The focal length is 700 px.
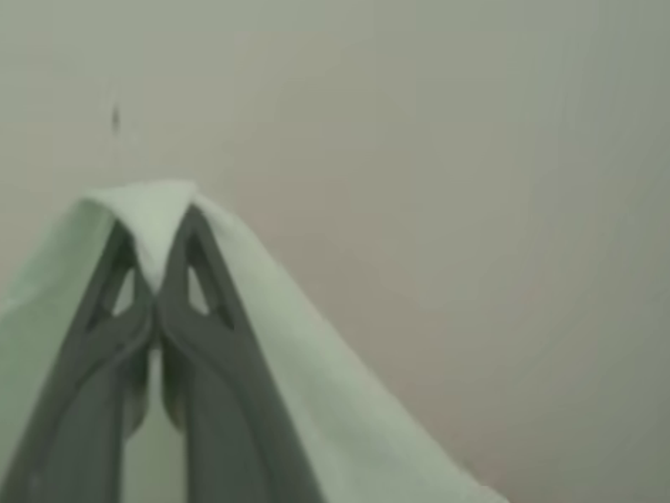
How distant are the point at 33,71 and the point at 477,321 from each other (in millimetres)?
298

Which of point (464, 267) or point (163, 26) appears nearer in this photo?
point (163, 26)

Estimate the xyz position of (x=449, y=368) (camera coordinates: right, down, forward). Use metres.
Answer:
(0.065, 0.070, 0.451)

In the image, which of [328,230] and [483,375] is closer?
[328,230]

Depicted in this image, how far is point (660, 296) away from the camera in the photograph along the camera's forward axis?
528mm

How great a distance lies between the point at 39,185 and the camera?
28.2 cm

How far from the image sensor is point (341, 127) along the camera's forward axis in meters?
0.353

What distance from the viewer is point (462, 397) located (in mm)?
465

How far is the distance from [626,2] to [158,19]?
27.0cm

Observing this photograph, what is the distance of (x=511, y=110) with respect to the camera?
0.406m

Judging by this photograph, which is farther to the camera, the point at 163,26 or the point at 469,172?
the point at 469,172

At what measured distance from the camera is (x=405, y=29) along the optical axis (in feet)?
1.160

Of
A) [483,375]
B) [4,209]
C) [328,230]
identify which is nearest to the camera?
[4,209]

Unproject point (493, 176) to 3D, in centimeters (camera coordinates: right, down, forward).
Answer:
(8.4, -4.2, 41.5)

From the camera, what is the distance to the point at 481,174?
0.410 meters

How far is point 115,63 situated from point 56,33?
0.029 m

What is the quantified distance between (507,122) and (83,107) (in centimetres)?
23.4

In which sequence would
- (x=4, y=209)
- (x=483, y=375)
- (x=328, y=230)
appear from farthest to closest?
(x=483, y=375), (x=328, y=230), (x=4, y=209)

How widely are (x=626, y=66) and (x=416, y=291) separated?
0.576 ft

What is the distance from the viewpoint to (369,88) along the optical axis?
0.355 metres

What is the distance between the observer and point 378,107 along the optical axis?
0.361 metres

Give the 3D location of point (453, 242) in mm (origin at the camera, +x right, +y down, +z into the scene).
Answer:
(63, -6, 417)

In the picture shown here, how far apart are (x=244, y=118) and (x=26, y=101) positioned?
10.3 cm
